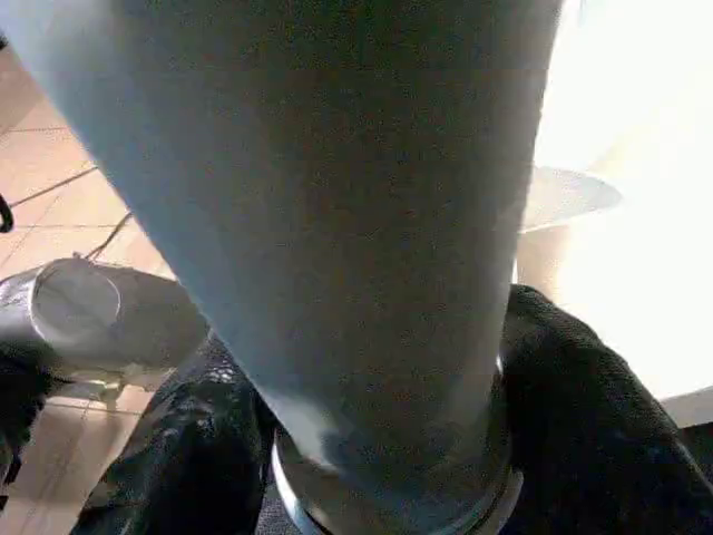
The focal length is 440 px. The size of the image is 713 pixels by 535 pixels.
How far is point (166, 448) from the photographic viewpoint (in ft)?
0.203

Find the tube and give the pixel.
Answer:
(333, 201)
